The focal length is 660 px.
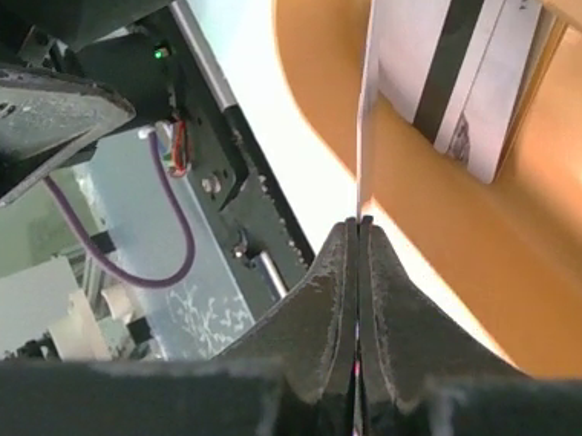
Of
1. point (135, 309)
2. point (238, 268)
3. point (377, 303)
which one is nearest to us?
point (377, 303)

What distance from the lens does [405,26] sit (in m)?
0.226

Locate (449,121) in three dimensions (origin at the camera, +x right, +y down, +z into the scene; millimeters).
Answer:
(55, -34, 224)

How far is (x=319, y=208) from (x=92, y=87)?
18.4cm

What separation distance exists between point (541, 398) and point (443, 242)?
0.603 ft

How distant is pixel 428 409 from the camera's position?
0.036 metres

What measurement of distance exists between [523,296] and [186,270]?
1.462ft

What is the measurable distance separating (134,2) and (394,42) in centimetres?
9.3

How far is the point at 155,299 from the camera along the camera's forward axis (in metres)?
0.783

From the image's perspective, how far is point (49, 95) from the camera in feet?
0.641

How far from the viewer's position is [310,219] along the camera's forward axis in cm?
37.5

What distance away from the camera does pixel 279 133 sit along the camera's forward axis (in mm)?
370

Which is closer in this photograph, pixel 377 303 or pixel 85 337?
pixel 377 303

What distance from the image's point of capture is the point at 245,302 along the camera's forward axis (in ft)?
1.642

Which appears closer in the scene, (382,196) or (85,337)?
(382,196)

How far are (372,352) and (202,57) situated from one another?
36.5 cm

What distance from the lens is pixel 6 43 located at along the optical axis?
0.254m

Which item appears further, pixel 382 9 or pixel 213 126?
pixel 213 126

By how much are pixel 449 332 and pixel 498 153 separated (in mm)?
139

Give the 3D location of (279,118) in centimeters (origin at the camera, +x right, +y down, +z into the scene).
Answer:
(-0.6, -5.5, 36.3)

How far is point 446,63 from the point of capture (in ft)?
0.704

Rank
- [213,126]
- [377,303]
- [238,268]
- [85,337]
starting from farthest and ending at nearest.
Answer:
[85,337]
[238,268]
[213,126]
[377,303]

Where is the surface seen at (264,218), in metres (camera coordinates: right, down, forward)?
(-0.016, -0.001, 0.425)
